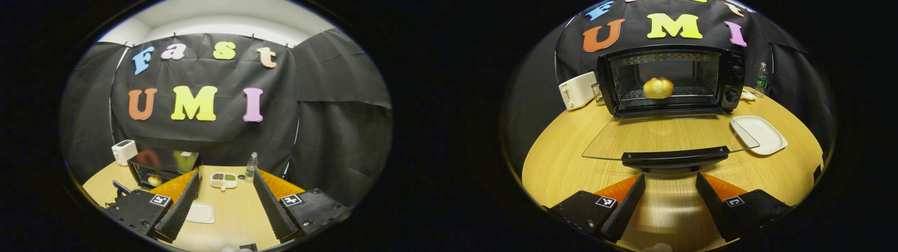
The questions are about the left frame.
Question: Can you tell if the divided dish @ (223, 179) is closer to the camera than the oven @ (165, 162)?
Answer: No

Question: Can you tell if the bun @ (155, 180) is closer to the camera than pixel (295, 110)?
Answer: Yes

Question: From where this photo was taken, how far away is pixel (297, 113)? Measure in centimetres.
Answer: 85.6 cm

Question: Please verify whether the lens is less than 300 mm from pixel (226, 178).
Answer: No

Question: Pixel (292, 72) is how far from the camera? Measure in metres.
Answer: 0.824 m

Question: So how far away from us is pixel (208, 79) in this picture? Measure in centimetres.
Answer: 81.8 cm

